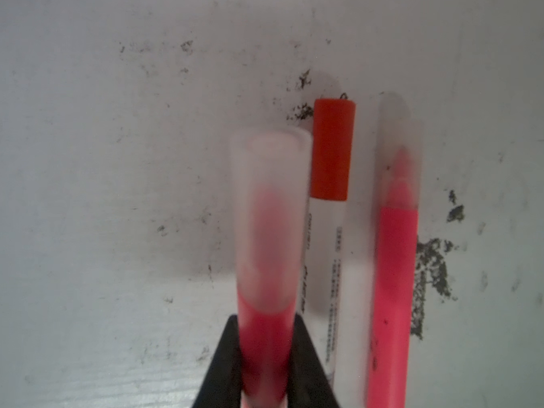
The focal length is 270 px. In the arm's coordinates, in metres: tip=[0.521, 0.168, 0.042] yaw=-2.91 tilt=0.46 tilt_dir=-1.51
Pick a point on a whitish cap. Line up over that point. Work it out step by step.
Whitish cap: at (400, 145)
Where the gripper would land: (262, 327)
Gap right in the image ≈ 0.064 m
Gap up in the image ≈ 0.061 m
Image right, in the arm's axes = (cos(yaw), sin(yaw)) = (cos(-2.91), sin(-2.91)) = (-0.973, -0.230)
Image up, in the arm's axes = (-sin(yaw), cos(yaw)) = (0.230, -0.973)
Move = gap right × image right + gap up × image up = 0.064 × (-0.973, -0.230) + 0.061 × (0.230, -0.973) = (-0.048, -0.074) m
New position = tip + move = (0.521, 0.168) + (-0.048, -0.074) = (0.473, 0.094) m
Length of the move = √((-0.048)² + (-0.074)²) = 0.088 m
Already lined up (within 0.02 m)? 0.088 ≥ 0.02, so no
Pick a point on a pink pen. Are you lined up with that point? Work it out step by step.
Pink pen: at (264, 324)
Where the gripper would land: (262, 327)
Gap right in the image ≈ -0.002 m
Gap up in the image ≈ 0.011 m
Image right, in the arm's axes = (cos(yaw), sin(yaw)) = (cos(-2.91), sin(-2.91)) = (-0.973, -0.230)
Image up, in the arm's axes = (-sin(yaw), cos(yaw)) = (0.230, -0.973)
Move = gap right × image right + gap up × image up = -0.002 × (-0.973, -0.230) + 0.011 × (0.230, -0.973) = (0.004, -0.010) m
New position = tip + move = (0.521, 0.168) + (0.004, -0.010) = (0.525, 0.158) m
Length of the move = √(0.004² + (-0.010)²) = 0.011 m
Lined up (within 0.02 m)? 0.011 < 0.02, so yes
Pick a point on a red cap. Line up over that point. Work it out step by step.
Red cap: at (333, 149)
Where the gripper would land: (262, 327)
Gap right in the image ≈ 0.029 m
Gap up in the image ≈ 0.059 m
Image right, in the arm's axes = (cos(yaw), sin(yaw)) = (cos(-2.91), sin(-2.91)) = (-0.973, -0.230)
Image up, in the arm's axes = (-sin(yaw), cos(yaw)) = (0.230, -0.973)
Move = gap right × image right + gap up × image up = 0.029 × (-0.973, -0.230) + 0.059 × (0.230, -0.973) = (-0.015, -0.064) m
New position = tip + move = (0.521, 0.168) + (-0.015, -0.064) = (0.506, 0.104) m
Length of the move = √((-0.015)² + (-0.064)²) = 0.066 m
Already lined up (within 0.02 m)? 0.066 ≥ 0.02, so no
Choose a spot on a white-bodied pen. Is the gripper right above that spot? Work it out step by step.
White-bodied pen: at (329, 270)
Where the gripper would land: (262, 327)
Gap right in the image ≈ 0.028 m
Gap up in the image ≈ 0.013 m
Image right, in the arm's axes = (cos(yaw), sin(yaw)) = (cos(-2.91), sin(-2.91)) = (-0.973, -0.230)
Image up, in the arm's axes = (-sin(yaw), cos(yaw)) = (0.230, -0.973)
Move = gap right × image right + gap up × image up = 0.028 × (-0.973, -0.230) + 0.013 × (0.230, -0.973) = (-0.024, -0.019) m
New position = tip + move = (0.521, 0.168) + (-0.024, -0.019) = (0.497, 0.149) m
Length of the move = √((-0.024)² + (-0.019)²) = 0.031 m
Lined up (within 0.02 m)? 0.031 ≥ 0.02, so no
